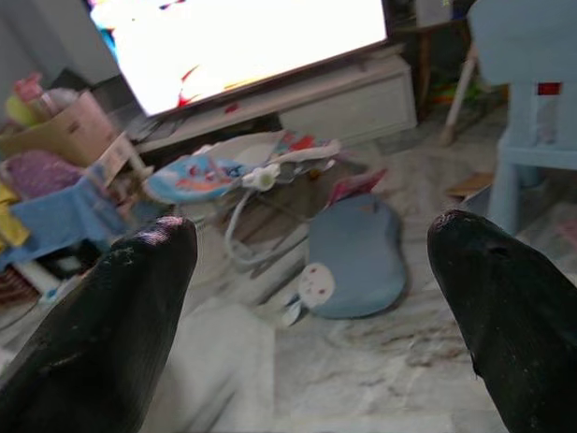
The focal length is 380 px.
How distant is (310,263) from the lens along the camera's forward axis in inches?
45.02

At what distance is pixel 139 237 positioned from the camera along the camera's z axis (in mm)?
78

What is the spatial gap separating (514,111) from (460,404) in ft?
2.154

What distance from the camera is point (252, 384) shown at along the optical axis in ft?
3.179

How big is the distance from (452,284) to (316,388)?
907 millimetres

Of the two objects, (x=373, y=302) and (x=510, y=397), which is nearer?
(x=510, y=397)

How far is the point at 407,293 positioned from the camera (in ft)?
3.352

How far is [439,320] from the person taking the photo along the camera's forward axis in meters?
0.935

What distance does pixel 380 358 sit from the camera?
91.3 cm

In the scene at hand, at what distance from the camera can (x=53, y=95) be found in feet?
4.360

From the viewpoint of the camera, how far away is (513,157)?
916mm

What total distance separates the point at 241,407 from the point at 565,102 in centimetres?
100.5

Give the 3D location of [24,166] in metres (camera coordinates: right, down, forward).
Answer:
(-0.885, -0.166, 1.283)

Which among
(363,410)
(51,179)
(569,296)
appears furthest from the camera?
(51,179)

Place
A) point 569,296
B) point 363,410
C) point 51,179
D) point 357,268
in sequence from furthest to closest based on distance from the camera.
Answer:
point 51,179
point 357,268
point 363,410
point 569,296

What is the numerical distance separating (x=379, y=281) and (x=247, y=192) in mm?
473

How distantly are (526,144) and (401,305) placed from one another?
49.8cm

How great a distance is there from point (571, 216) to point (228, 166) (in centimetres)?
109.4

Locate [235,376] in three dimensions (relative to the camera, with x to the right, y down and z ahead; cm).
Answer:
(-14.0, 41.9, 100.1)

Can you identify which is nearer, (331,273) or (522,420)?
(522,420)

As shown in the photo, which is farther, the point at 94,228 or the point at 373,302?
the point at 94,228

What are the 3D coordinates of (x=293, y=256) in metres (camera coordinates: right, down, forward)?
(0.015, 0.134, 1.277)

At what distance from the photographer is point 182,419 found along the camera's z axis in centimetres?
95.8
